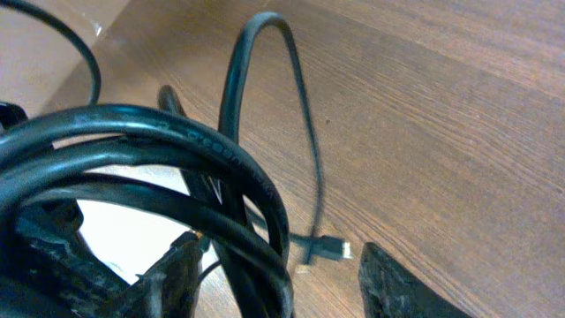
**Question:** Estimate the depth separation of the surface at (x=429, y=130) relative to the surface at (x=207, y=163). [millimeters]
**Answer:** Roughly 282 mm

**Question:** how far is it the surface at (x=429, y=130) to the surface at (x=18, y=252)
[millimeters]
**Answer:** Roughly 393 mm

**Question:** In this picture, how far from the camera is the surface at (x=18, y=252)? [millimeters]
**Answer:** Roughly 77 mm

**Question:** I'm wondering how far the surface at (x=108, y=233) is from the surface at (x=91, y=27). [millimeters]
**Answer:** Roughly 514 mm

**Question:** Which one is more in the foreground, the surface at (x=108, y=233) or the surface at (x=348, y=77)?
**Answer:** The surface at (x=348, y=77)

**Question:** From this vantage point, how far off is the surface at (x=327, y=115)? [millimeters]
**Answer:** Roughly 423 mm

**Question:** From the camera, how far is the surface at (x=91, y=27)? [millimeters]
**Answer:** Roughly 696 mm

